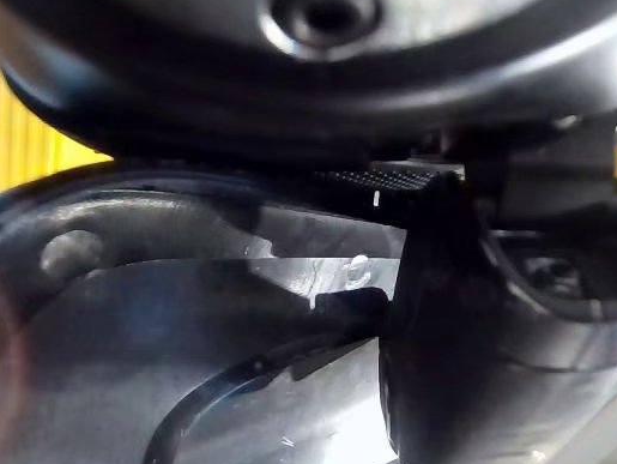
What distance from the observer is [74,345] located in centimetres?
6.7

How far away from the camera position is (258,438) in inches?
3.82

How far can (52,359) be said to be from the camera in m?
0.066

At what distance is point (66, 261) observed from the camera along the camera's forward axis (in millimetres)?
62

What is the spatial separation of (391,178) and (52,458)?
0.089m

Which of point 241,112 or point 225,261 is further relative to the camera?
point 225,261

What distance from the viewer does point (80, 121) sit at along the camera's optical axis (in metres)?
0.059

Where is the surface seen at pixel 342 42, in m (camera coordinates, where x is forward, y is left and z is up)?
(0.046, -0.004, 0.023)

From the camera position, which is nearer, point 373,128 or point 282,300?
point 373,128

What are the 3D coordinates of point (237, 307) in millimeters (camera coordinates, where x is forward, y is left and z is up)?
(79, 16, -17)

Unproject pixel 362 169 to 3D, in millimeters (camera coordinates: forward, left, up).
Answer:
(66, -10, 11)

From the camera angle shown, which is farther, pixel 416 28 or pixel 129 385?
pixel 129 385

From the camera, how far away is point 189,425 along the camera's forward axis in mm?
84

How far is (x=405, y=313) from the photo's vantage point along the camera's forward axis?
7.0 centimetres

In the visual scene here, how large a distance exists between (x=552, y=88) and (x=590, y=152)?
0.038ft

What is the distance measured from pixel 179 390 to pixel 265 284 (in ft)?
0.100

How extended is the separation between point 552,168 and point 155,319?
0.239 ft

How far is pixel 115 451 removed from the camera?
7.7 centimetres

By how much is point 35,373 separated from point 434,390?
0.240 feet

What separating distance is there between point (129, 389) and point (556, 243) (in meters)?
0.083

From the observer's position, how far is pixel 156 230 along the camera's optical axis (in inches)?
2.63
